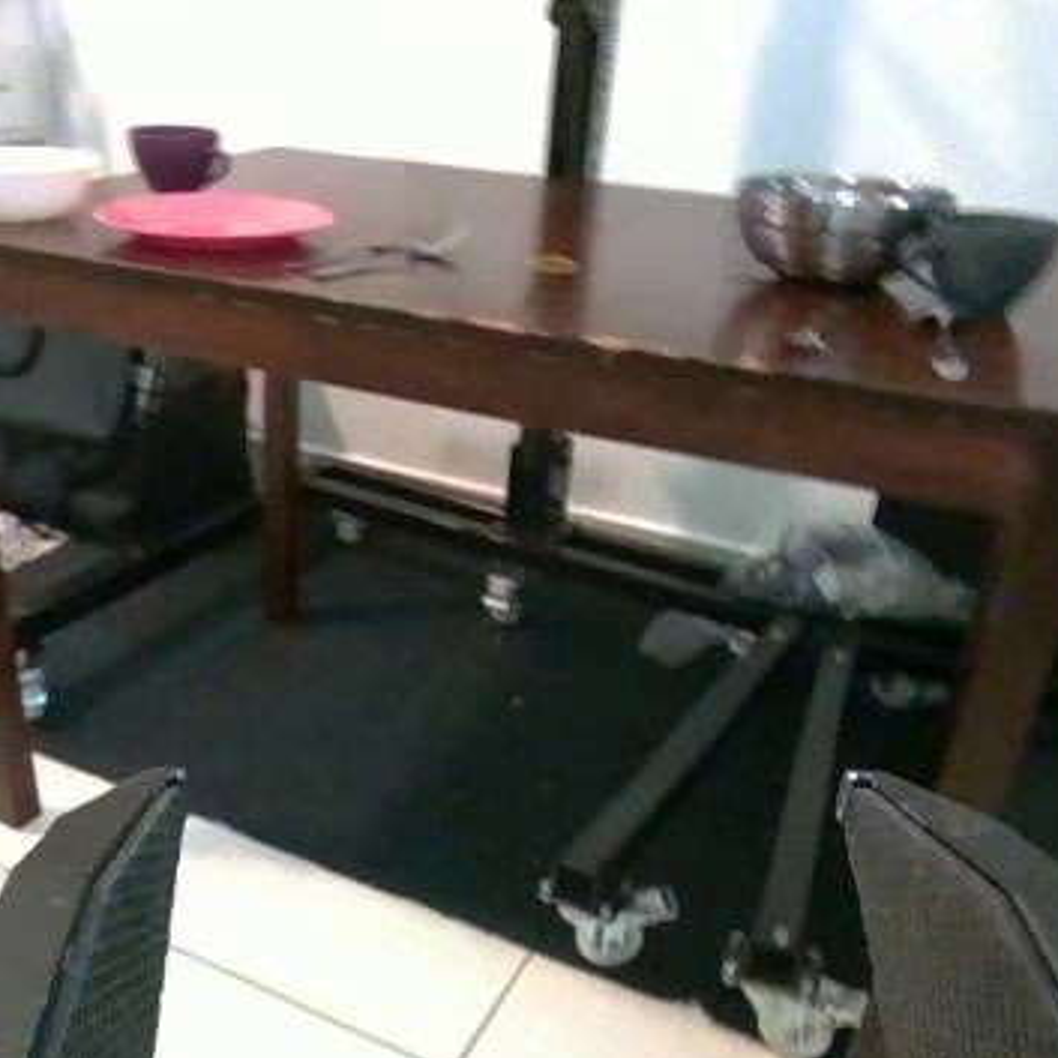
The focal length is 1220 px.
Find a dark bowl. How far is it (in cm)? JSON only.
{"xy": [981, 259], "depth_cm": 79.2}
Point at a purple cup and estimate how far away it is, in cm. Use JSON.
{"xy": [172, 154], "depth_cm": 110.4}
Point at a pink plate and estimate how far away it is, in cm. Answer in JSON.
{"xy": [214, 214], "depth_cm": 98.7}
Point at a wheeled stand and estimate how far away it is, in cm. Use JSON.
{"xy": [798, 822], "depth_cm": 117.4}
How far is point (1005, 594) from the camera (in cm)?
69.9
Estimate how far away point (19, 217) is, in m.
1.026
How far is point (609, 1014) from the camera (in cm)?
110.0
